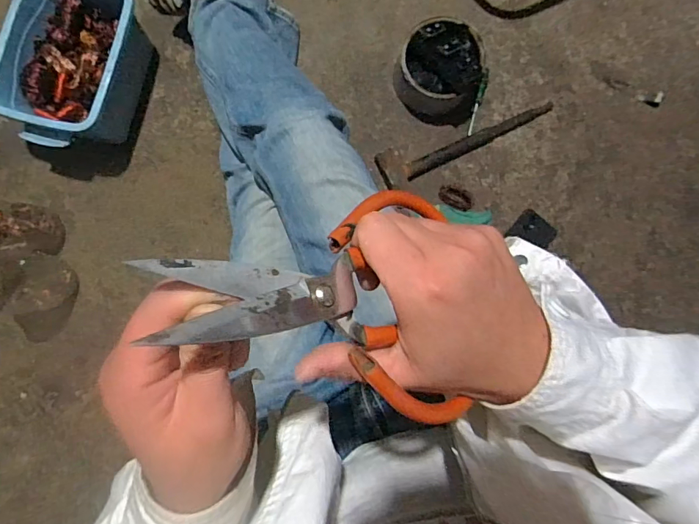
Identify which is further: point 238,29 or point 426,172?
point 426,172

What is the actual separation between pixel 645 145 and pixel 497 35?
344 millimetres

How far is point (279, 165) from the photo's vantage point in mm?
566

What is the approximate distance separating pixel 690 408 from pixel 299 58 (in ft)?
2.657

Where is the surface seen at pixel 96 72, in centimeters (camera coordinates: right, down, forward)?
(-42.2, -31.6, 70.7)

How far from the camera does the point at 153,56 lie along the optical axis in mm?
814

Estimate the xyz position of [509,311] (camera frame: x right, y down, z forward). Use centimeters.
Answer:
(8.0, 2.4, 23.3)

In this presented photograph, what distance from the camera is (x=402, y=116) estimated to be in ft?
2.770

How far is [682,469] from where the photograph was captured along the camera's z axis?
0.914ft

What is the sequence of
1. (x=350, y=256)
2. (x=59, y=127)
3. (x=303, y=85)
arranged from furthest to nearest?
(x=59, y=127), (x=303, y=85), (x=350, y=256)

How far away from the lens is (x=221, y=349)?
0.647 ft

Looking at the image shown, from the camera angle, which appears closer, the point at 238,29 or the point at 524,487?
the point at 524,487

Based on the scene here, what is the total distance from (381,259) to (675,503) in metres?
0.239

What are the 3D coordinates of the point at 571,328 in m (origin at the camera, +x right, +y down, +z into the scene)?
(0.121, 0.036, 0.255)

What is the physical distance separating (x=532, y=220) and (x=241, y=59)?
586 mm

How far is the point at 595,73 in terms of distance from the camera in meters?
0.844

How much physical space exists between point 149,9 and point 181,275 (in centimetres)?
88.5

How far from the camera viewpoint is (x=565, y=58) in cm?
84.1

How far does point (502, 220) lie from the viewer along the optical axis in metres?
0.867

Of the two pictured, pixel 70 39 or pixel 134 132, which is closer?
pixel 70 39

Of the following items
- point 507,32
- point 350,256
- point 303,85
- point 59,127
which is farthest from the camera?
point 507,32

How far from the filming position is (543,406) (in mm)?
246

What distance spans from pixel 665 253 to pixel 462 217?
390 mm
